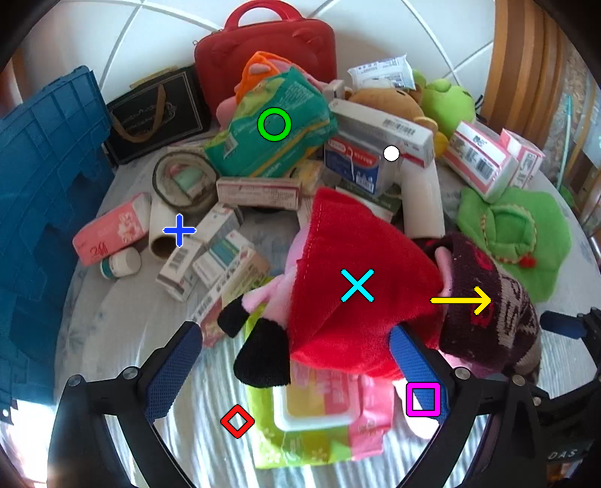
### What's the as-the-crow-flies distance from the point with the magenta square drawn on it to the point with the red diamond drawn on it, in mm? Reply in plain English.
Measured in 3D, the distance from the point with the magenta square drawn on it to the point with the red diamond drawn on it is 163 millimetres.

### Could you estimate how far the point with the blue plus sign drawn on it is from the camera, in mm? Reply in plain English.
The depth of the point with the blue plus sign drawn on it is 249 millimetres.

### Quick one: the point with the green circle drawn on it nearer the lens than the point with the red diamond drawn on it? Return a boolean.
false

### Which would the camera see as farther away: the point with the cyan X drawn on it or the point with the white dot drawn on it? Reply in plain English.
Depth comparison of the point with the cyan X drawn on it and the point with the white dot drawn on it: the farther is the point with the white dot drawn on it.

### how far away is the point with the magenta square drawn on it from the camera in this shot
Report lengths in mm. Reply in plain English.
The range from the camera to the point with the magenta square drawn on it is 65 millimetres.

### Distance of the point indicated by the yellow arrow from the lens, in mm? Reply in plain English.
The distance between the lens and the point indicated by the yellow arrow is 83 millimetres.

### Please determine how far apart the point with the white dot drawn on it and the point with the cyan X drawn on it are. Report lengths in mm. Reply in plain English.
The estimated distance from the point with the cyan X drawn on it to the point with the white dot drawn on it is 166 millimetres.

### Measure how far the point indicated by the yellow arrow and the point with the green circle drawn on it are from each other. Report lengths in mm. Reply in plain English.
The distance separating the point indicated by the yellow arrow and the point with the green circle drawn on it is roughly 232 millimetres.

